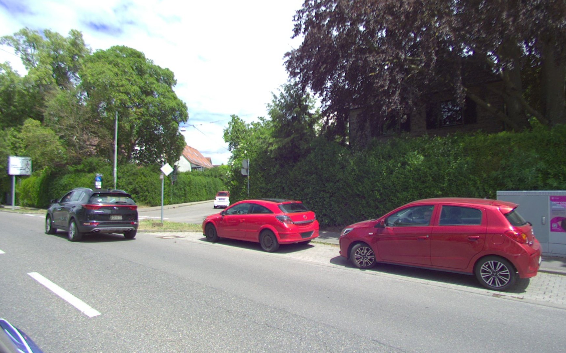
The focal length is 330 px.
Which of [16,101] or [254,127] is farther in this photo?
[16,101]

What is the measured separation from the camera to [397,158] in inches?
431

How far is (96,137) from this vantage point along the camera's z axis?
3491 cm

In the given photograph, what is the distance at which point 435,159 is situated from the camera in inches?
403

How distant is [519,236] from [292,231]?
4.88 m

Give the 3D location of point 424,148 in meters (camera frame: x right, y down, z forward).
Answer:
(4.80, -0.92, 11.11)

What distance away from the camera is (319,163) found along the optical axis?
1293cm

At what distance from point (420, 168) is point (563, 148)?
3471 mm

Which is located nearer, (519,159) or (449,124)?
(519,159)

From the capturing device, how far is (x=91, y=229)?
897 cm

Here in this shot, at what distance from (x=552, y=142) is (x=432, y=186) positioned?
312 centimetres

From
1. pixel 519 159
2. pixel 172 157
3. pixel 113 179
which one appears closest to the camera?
pixel 519 159

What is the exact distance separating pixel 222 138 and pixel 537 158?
13195 mm

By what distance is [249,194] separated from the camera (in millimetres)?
15506

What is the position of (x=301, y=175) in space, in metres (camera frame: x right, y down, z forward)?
(0.78, -0.02, 13.57)

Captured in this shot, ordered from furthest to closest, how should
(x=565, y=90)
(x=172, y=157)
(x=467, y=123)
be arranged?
(x=172, y=157)
(x=467, y=123)
(x=565, y=90)

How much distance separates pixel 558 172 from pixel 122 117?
31.9 metres

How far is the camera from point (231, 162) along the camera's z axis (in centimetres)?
1705

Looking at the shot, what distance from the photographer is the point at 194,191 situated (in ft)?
139

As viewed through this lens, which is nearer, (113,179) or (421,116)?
(421,116)

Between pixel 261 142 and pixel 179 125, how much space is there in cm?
2275

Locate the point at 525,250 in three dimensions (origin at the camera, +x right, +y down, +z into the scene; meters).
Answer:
(3.80, 1.12, 5.07)

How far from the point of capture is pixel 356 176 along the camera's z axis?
1195cm
